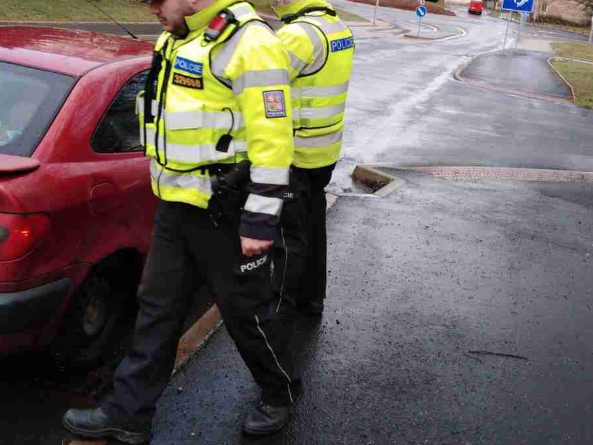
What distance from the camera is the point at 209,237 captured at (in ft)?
10.4

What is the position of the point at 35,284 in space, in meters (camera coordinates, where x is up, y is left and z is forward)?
(-0.26, 1.09, 3.36)

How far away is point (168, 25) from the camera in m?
3.12

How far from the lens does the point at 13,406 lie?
3.56 m

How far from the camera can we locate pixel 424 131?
1319 centimetres

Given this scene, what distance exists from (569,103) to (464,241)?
16.6m

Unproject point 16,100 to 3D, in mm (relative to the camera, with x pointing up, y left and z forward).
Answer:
(569, 1304, 3714)

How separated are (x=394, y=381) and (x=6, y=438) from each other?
1.98 meters

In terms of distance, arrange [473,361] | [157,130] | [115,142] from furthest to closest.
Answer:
[473,361] → [115,142] → [157,130]

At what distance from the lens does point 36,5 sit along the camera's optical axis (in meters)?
24.2

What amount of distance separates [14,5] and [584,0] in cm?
1643

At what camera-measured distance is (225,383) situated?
4.05 meters

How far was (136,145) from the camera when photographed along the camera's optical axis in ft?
13.4

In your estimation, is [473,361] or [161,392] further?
[473,361]

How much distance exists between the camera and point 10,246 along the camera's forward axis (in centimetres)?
322

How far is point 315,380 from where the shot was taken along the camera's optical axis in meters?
4.22

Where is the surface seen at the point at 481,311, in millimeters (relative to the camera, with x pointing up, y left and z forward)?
(-592, -1232, 5463)

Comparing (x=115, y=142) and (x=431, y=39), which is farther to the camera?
(x=431, y=39)

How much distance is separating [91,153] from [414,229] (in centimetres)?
405

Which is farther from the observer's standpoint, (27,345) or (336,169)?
(336,169)

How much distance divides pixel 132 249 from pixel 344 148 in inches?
291

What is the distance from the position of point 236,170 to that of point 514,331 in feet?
9.13

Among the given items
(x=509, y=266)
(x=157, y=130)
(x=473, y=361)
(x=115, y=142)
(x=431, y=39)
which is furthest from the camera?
(x=431, y=39)
